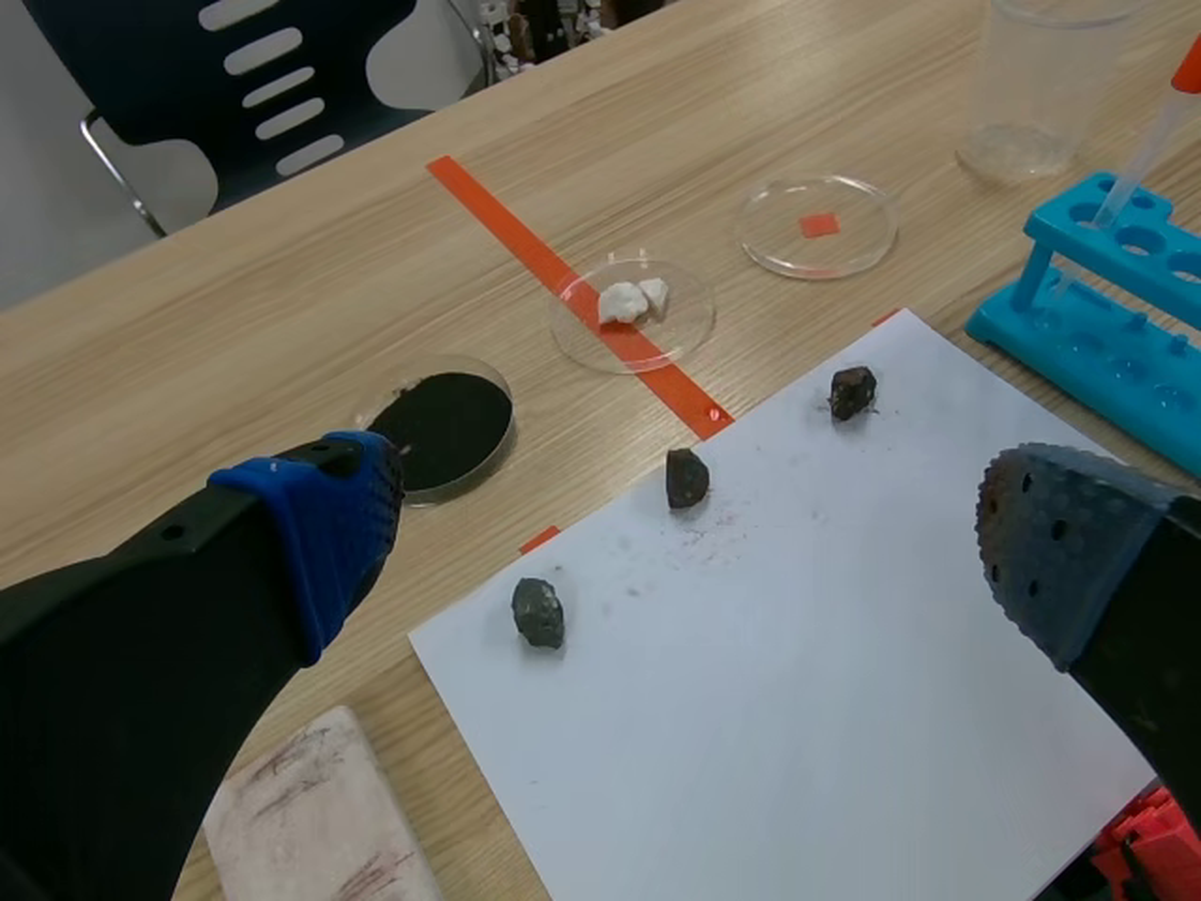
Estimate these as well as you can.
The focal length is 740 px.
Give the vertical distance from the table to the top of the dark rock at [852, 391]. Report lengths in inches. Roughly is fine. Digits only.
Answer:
1
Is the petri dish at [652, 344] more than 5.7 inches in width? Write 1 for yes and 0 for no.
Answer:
0
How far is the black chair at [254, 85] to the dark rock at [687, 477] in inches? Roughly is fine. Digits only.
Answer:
40
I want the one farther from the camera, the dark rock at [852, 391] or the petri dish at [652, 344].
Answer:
petri dish
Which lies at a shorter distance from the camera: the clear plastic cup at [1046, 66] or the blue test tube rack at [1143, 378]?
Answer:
blue test tube rack
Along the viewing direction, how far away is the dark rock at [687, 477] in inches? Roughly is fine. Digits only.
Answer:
13
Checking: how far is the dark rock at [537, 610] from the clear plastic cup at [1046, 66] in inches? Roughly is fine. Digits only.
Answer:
16
